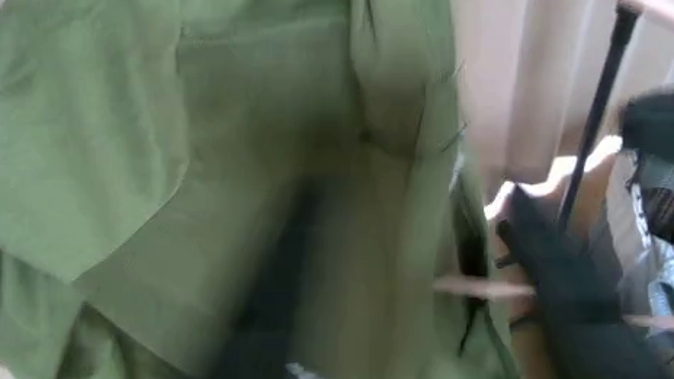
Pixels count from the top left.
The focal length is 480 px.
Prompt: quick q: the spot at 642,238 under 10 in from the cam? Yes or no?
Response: no

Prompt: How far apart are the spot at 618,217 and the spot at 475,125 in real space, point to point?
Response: 14.0 in

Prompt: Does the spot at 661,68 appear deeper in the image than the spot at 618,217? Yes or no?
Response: yes

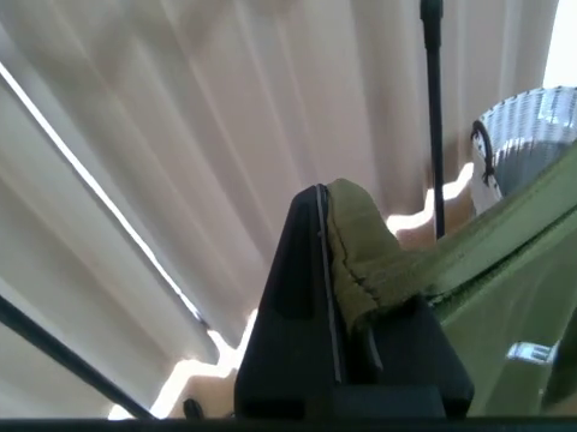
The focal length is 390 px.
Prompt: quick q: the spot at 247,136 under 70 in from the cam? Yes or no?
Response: yes

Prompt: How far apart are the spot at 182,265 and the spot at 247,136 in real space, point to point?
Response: 13.3 in

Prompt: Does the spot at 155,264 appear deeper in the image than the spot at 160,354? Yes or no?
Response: no

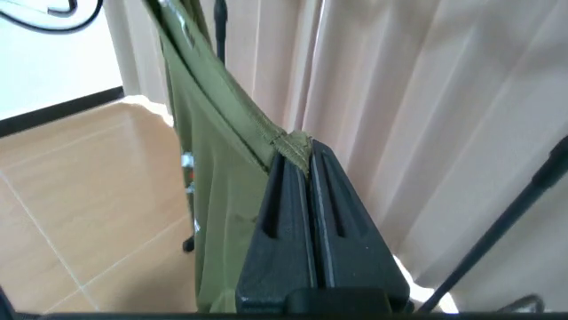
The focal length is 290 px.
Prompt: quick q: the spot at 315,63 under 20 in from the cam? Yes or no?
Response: no

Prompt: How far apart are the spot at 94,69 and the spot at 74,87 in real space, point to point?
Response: 5.6 in

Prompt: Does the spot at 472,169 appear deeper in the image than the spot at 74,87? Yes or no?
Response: no

